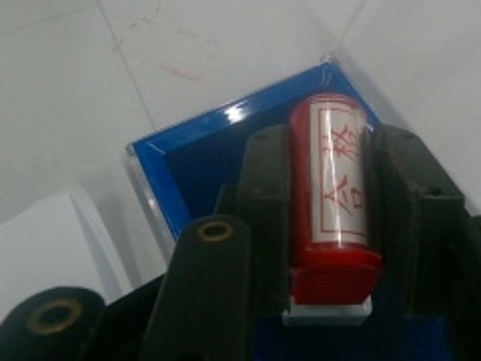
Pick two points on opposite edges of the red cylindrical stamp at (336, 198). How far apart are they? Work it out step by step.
True span ≈ 4.6 cm
Opposite edges: (336, 95), (336, 303)
Span in pixels = 303 - 95 = 208 px
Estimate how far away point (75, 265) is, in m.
0.134
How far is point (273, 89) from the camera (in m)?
0.165
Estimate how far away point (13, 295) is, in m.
0.130
